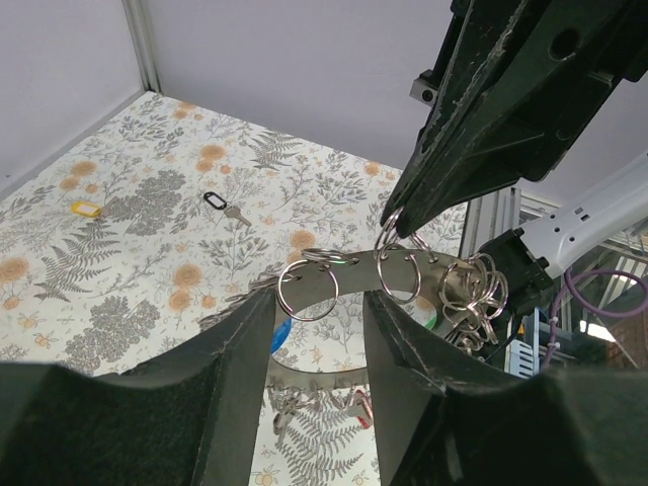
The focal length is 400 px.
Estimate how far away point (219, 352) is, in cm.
8.4
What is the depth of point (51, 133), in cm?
69.6
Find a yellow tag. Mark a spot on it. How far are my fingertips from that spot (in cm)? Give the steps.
Where the fingertips would meet: at (316, 297), depth ≈ 14.9 cm
Yellow tag: at (82, 208), depth ≈ 62.1 cm
Forward = object depth − fingertip depth = 62.1 − 14.9 = 47.2 cm
Right of the fingertips ≈ -38.5 cm
Down from the fingertips ≈ -8.3 cm
Total distance = √(forward² + right² + down²) = √(47.2² + (-38.5)² + (-8.3)²) = 61.5 cm
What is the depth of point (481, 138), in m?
0.137
